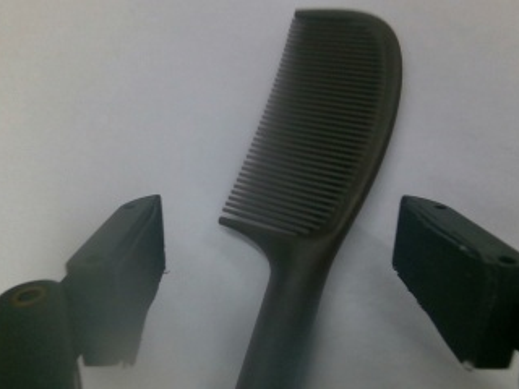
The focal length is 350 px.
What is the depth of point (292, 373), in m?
0.121
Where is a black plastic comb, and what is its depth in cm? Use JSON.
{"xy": [313, 159], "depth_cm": 13.8}
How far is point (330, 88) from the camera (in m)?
0.144
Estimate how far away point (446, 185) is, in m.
0.127
